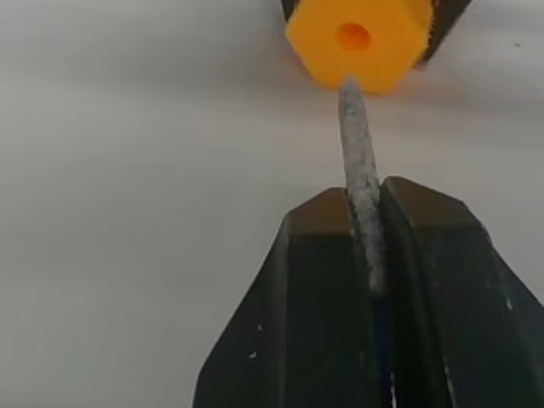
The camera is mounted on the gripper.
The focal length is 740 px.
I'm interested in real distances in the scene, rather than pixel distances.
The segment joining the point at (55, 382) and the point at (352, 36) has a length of 9 centimeters.
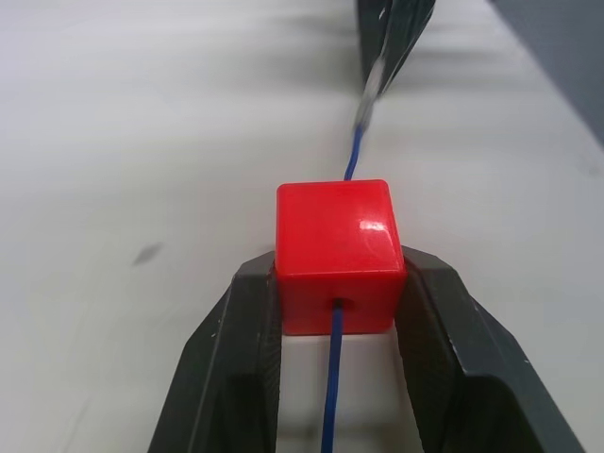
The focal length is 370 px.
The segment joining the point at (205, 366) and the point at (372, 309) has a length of 4 centimeters.
